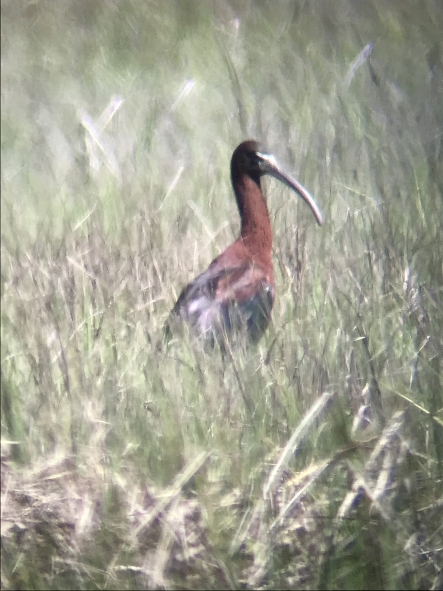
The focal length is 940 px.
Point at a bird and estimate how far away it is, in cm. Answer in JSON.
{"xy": [241, 262], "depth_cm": 129.2}
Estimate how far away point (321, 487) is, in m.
1.10
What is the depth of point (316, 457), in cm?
111.1
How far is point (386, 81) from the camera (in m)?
1.24
